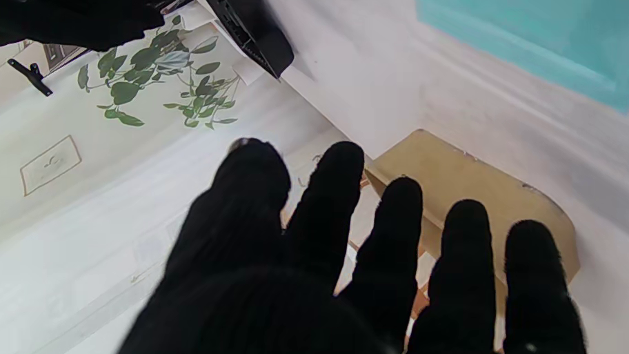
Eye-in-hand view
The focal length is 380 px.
Seen from the camera, the point at (563, 105) lies at a depth of 149 mm.
Seen from the camera, the point at (353, 101) lies at a depth of 377 mm.
Seen from the camera, the point at (392, 84) lies at a depth of 273 mm.
